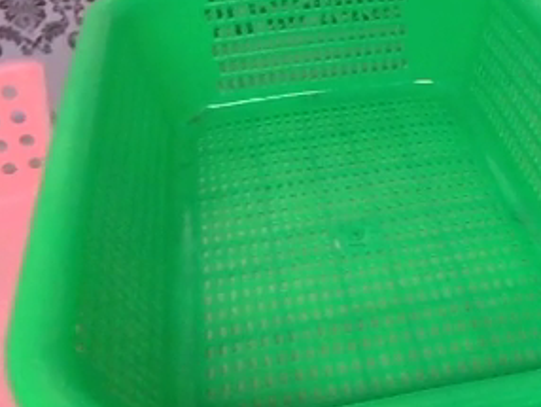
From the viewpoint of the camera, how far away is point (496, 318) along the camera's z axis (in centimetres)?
34.8

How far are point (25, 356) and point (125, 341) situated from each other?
6.5 cm

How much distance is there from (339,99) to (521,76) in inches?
5.47

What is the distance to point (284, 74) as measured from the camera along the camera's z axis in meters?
0.520

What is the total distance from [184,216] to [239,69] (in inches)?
5.13

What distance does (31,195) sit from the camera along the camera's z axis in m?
0.473

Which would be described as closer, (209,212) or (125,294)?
(125,294)

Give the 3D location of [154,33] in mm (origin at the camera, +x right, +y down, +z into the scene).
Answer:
(-71, -107, 482)

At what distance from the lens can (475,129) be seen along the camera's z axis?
1.539 ft

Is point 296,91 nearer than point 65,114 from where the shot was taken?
No

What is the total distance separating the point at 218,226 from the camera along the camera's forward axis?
0.429 metres

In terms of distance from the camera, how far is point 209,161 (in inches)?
18.83

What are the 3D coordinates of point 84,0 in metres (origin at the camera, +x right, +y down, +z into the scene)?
(-0.127, -0.140, 0.538)

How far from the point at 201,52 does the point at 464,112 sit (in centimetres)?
17.9

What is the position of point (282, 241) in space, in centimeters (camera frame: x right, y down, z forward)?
(0.8, 2.1, 41.3)

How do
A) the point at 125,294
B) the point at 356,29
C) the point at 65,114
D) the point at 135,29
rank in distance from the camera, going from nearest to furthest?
the point at 125,294, the point at 65,114, the point at 135,29, the point at 356,29

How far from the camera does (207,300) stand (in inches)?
15.09

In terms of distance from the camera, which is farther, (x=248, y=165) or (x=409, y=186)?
(x=248, y=165)

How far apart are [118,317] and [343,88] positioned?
0.276 m

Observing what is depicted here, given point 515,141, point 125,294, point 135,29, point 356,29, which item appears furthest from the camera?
point 356,29

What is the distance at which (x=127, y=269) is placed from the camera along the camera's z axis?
0.333m

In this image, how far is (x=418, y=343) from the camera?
0.345 m

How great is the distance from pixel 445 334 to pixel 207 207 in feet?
0.538
